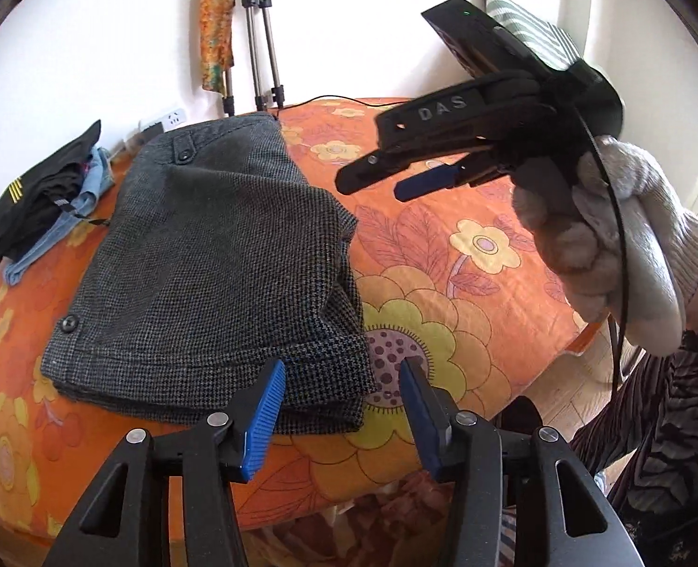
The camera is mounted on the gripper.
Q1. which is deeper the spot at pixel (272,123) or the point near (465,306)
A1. The spot at pixel (272,123), by depth.

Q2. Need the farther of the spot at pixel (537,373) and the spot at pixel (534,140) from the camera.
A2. It's the spot at pixel (537,373).

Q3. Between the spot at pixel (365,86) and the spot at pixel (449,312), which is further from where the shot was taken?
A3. Farther: the spot at pixel (365,86)

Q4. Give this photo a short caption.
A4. Grey buttoned fabric on a floral cover

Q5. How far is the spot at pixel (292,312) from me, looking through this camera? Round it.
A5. It's roughly 0.15 m from the lens.

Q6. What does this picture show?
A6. A dark grey woven cloth item with buttons lies on an orange flower-patterned cover, while a gloved hand holds a black gripper on the right.

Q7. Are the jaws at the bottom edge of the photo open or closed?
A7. Open, with a gap between them

